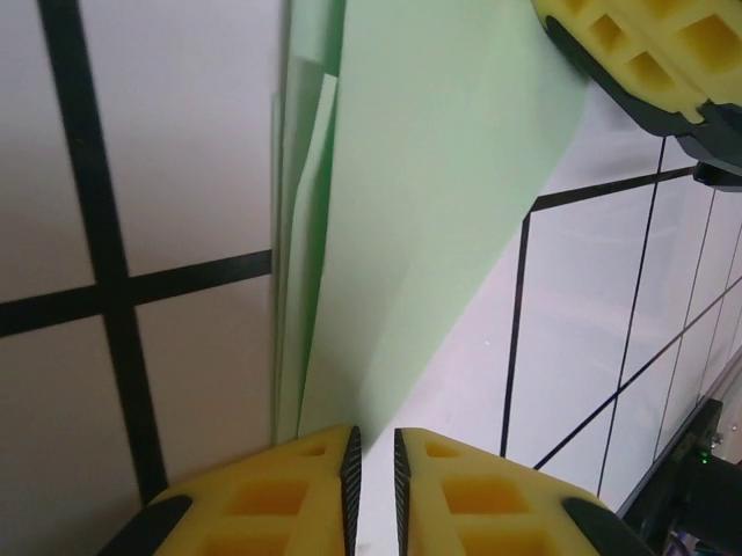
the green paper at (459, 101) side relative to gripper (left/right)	right
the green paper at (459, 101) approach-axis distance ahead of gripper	0.032 metres
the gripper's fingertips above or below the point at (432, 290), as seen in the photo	below
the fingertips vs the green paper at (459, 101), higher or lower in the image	lower
